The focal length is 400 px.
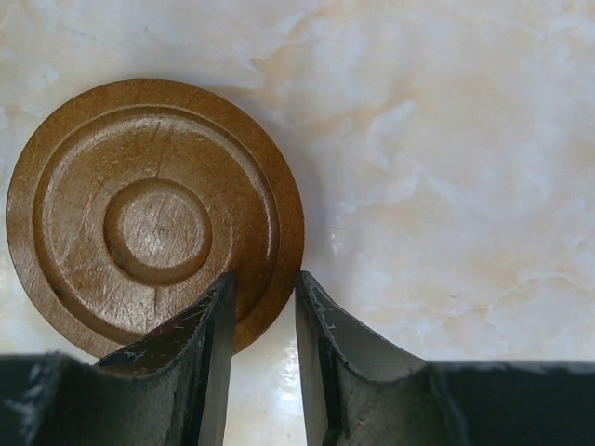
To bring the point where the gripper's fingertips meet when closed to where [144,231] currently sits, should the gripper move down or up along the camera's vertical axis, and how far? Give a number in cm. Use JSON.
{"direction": "up", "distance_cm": 1.8}

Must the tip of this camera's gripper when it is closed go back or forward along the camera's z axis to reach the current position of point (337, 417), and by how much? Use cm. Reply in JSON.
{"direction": "back", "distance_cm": 9.2}

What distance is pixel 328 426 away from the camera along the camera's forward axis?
6.3 cm

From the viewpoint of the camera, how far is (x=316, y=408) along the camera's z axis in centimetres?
8.0

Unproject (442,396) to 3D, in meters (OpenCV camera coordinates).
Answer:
(0.012, 0.014, 0.033)

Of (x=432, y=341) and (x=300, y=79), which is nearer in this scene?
(x=300, y=79)

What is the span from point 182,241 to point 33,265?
5.6 centimetres

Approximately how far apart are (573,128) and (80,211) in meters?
0.187

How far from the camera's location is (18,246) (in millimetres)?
142

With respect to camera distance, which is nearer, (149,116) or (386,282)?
(149,116)

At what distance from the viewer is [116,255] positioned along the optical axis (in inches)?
5.85

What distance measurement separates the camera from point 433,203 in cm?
15.8

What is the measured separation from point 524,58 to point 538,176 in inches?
1.73

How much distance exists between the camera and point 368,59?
148mm

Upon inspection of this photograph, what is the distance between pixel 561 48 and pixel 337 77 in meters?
0.082

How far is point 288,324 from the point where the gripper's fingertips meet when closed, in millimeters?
26

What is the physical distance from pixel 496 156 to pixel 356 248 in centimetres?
6.3

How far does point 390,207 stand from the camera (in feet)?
0.516

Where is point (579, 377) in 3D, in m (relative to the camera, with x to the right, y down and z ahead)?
(0.023, 0.013, 0.034)

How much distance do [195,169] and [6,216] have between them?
7.2 cm

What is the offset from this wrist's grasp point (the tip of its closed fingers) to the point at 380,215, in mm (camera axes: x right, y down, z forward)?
(44, -25, 9)

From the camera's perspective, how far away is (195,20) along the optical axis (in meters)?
0.142

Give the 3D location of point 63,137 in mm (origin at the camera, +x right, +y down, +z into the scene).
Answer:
(-83, -31, 138)

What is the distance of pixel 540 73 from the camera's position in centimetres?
15.2
